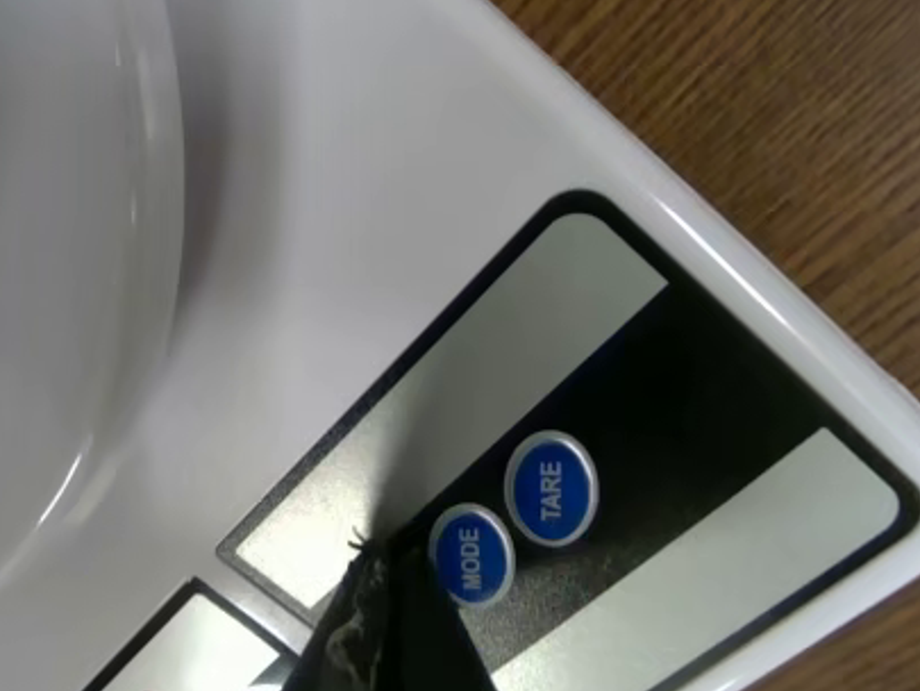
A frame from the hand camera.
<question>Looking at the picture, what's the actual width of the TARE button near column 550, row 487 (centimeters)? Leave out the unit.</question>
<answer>1.1</answer>
